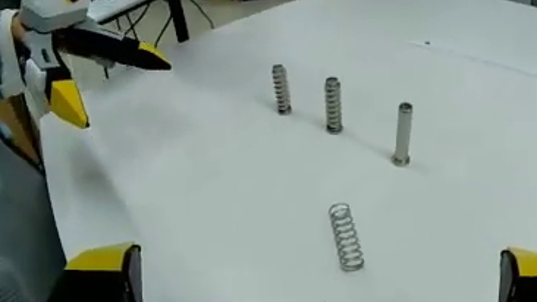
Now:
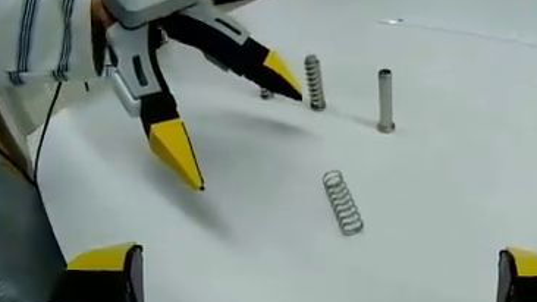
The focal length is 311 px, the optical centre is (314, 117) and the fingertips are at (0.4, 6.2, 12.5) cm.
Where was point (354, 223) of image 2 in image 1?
[356, 259]
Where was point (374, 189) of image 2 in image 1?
[382, 223]
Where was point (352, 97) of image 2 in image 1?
[371, 123]
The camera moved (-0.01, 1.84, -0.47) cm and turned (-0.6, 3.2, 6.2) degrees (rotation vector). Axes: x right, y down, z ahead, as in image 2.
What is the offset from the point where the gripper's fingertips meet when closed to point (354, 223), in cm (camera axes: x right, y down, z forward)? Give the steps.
Match in image 1: (356, 259)
Lens distortion: too large to triangulate
Depth by eye ≈ 19.8 cm
Right of the camera ≈ 2.6 cm
Down from the camera ≈ 7.1 cm
Offset = (right, down, depth) - fingertips = (2.6, 7.1, 19.8) - (0.4, 6.2, 12.5) = (2.2, 0.9, 7.3) cm
Between the fingers? no
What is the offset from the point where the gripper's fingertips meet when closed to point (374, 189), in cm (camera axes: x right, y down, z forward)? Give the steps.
Match in image 1: (382, 223)
Lens distortion: too large to triangulate
Depth by eye ≈ 22.4 cm
Right of the camera ≈ 4.5 cm
Down from the camera ≈ 5.4 cm
Offset = (right, down, depth) - fingertips = (4.5, 5.4, 22.4) - (0.4, 6.2, 12.5) = (4.1, -0.8, 9.9) cm
Between the fingers? no
